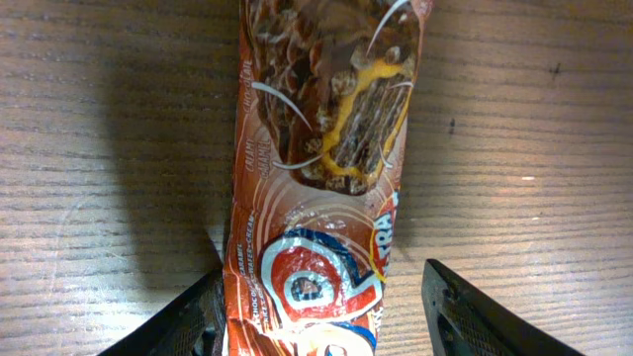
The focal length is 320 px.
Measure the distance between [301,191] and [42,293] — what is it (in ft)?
0.26

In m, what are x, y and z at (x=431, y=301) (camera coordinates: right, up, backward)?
(0.032, -0.034, -0.086)

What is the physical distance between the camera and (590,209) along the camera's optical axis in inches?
5.04

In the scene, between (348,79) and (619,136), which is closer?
(348,79)

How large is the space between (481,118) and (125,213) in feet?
0.36

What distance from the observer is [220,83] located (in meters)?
0.08

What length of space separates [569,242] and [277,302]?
0.412ft

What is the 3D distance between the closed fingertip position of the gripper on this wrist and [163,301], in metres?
0.04

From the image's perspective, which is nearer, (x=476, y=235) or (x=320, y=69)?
(x=320, y=69)

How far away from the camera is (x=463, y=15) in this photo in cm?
9.1

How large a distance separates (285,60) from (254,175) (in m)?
0.03

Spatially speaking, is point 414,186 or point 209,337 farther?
point 414,186

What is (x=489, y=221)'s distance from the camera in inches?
4.62

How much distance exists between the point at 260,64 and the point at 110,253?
0.07 meters

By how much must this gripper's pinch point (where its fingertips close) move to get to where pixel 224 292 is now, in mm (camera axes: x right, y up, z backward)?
(-27, 0, -1)

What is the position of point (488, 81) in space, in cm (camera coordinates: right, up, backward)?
(5.5, 3.0, -10.0)

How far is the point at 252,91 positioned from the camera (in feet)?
0.22

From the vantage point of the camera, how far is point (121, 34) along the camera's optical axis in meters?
0.07

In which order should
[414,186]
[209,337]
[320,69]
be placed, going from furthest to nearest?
[414,186], [209,337], [320,69]

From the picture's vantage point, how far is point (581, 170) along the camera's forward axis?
120 millimetres

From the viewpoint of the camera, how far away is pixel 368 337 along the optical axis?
0.09 m

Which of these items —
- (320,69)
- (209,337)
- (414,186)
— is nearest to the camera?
(320,69)

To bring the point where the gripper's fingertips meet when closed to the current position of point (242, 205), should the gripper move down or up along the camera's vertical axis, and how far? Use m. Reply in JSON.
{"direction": "up", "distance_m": 0.028}

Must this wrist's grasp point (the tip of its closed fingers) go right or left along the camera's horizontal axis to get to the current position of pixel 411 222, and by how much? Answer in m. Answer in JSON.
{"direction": "right", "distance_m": 0.034}

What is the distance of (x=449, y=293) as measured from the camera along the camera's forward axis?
0.07m

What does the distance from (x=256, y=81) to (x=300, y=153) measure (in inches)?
0.67

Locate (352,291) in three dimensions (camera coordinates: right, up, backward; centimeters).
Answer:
(1.0, -2.9, -8.0)
